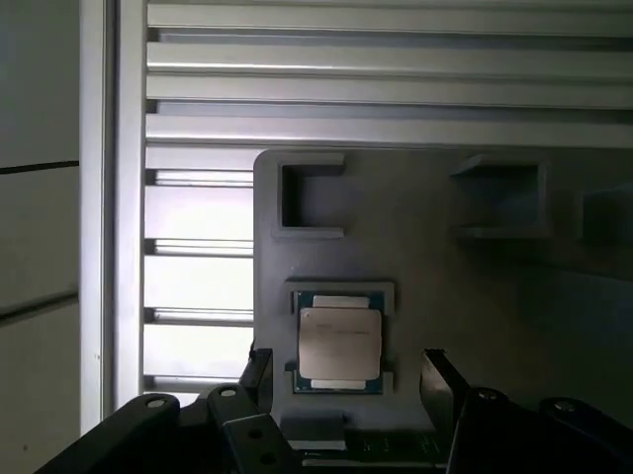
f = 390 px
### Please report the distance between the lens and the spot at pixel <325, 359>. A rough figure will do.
Roughly 20 cm.

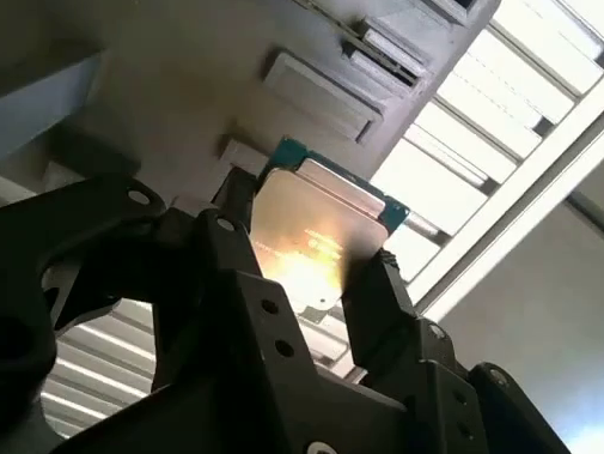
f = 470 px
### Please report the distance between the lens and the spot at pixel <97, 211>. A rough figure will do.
Roughly 10 cm.

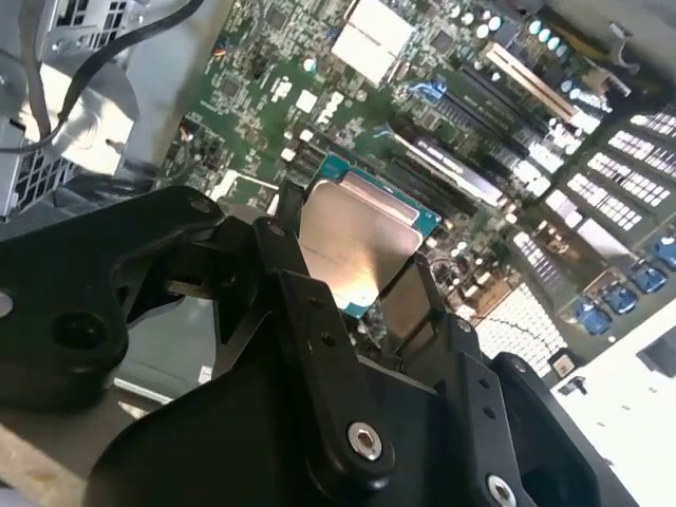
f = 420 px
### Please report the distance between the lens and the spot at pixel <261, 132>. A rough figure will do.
Roughly 33 cm.

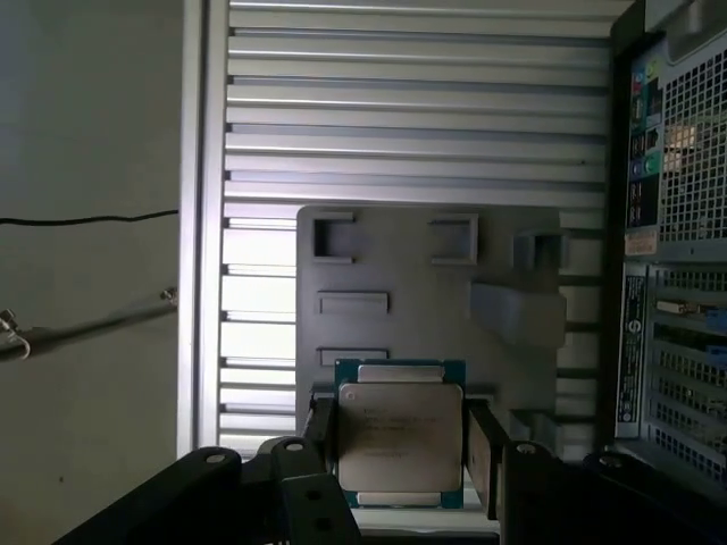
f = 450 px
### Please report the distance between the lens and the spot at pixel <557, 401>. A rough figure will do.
Roughly 38 cm.

